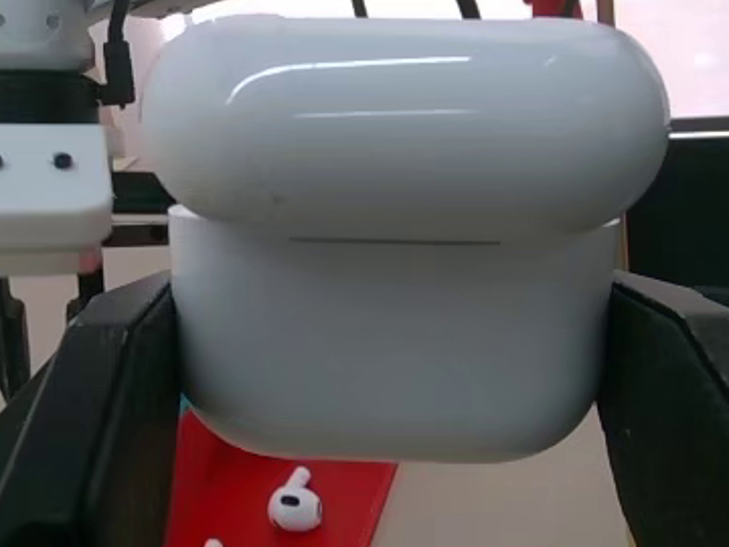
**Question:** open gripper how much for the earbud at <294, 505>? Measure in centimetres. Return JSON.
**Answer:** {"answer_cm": 1.6}

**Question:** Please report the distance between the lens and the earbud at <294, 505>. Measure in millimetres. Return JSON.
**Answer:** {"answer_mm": 257}

